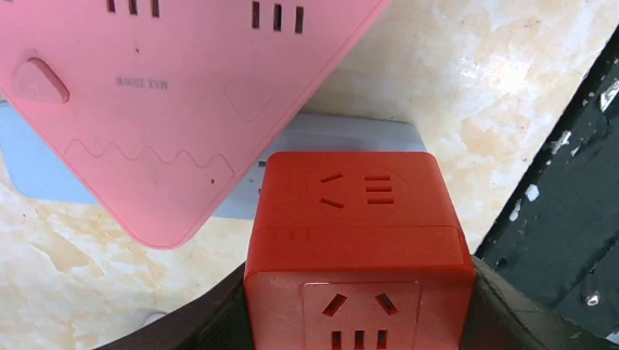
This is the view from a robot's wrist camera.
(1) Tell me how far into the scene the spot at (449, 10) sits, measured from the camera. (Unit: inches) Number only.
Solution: 6.8
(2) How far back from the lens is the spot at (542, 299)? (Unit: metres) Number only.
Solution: 0.278
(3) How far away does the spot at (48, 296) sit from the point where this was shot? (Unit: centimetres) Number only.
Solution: 34.2
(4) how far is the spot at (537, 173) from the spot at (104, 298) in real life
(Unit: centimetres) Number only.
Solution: 29.2
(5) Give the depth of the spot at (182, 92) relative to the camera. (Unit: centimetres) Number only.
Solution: 15.5
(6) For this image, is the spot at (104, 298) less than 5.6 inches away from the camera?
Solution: no
